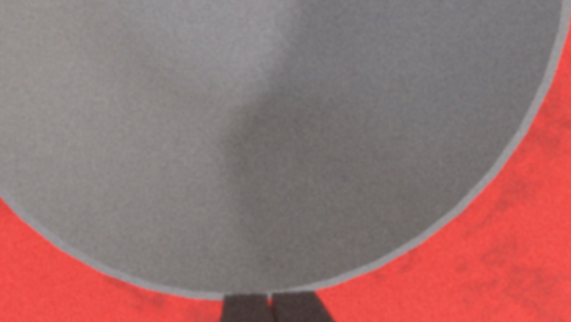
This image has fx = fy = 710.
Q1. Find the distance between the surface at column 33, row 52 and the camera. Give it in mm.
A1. 221 millimetres

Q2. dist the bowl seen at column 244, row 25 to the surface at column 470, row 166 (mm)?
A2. 87 millimetres

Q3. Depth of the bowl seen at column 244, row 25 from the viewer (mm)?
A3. 243 millimetres

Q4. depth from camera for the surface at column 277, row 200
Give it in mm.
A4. 255 millimetres

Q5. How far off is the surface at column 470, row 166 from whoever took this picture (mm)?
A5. 237 millimetres

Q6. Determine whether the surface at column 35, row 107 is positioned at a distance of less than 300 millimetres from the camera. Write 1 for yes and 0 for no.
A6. 1

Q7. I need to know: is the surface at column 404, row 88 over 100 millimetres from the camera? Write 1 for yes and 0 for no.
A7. 1

